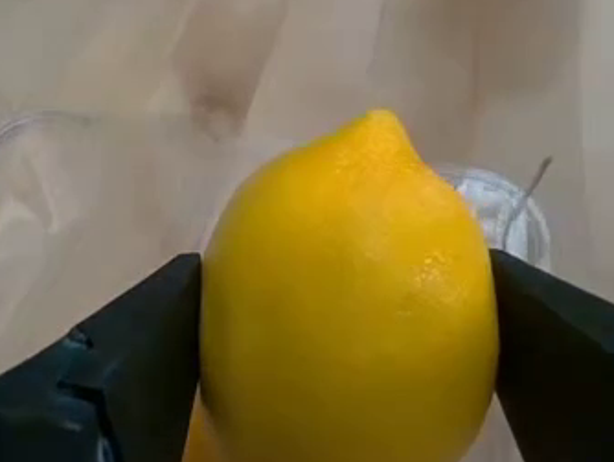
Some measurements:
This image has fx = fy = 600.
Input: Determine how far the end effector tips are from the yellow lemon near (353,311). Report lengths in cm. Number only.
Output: 2.8
